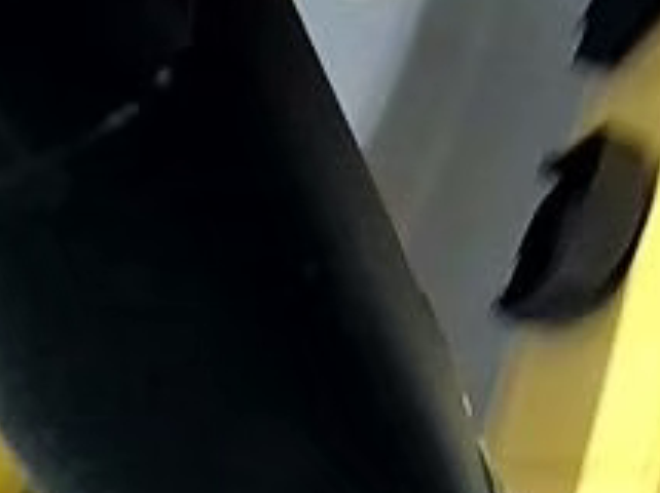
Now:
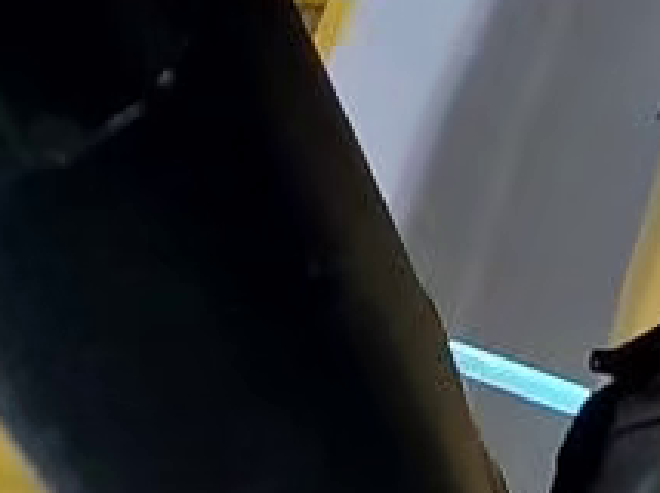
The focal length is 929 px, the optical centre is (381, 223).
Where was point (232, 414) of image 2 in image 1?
on the gripper
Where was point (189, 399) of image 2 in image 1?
on the gripper
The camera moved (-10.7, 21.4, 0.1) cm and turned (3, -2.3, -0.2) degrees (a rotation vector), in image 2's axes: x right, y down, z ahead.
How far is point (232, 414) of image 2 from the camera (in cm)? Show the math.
Match in image 1: it moves with the camera, so can't triangulate
Depth ~ 6.3 cm
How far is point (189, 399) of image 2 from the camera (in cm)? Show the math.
Match in image 1: it moves with the camera, so can't triangulate
Depth ~ 6.2 cm
